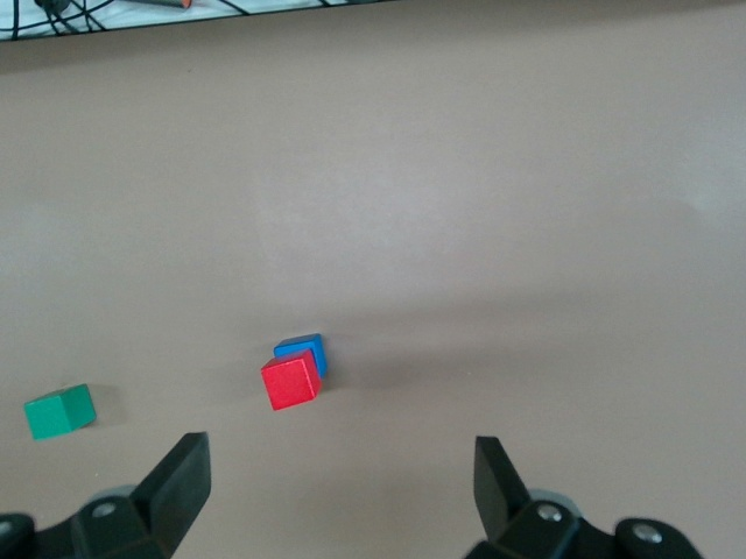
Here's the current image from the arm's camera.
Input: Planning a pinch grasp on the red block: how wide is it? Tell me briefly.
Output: roughly 2.3 inches
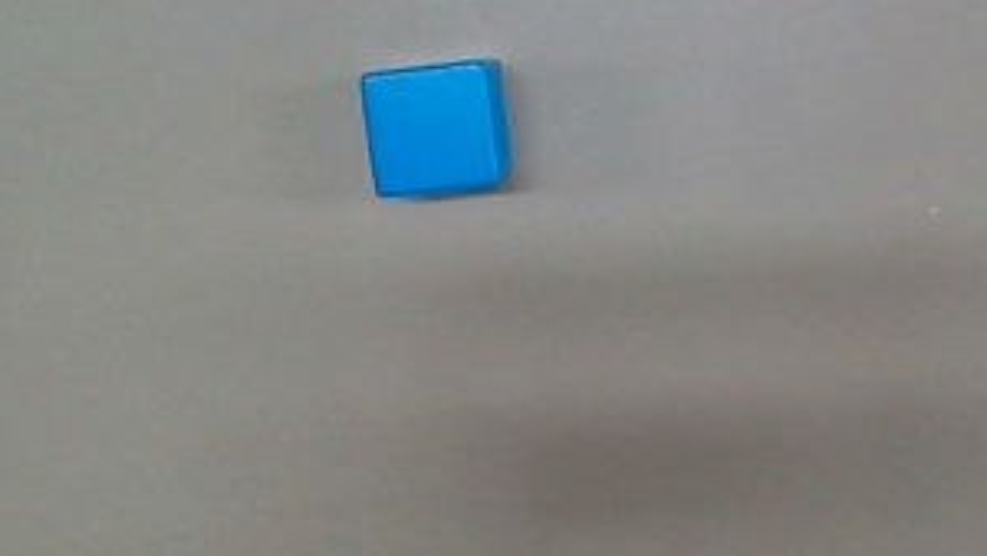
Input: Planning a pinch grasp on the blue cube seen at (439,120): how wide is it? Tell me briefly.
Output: roughly 2.2 inches
